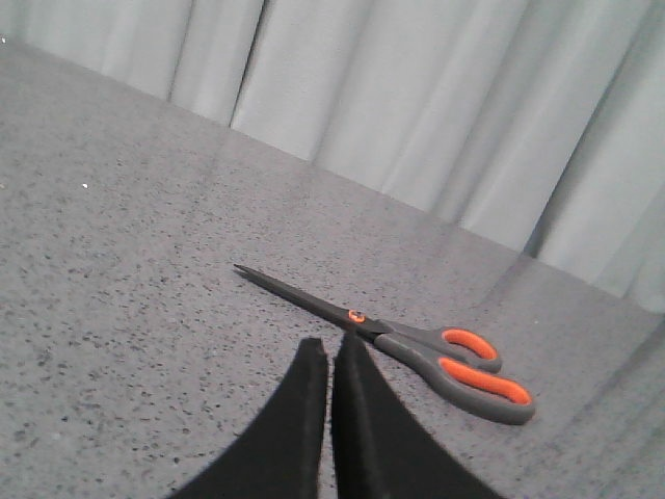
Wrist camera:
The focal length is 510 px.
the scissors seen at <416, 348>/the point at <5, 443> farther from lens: the scissors seen at <416, 348>
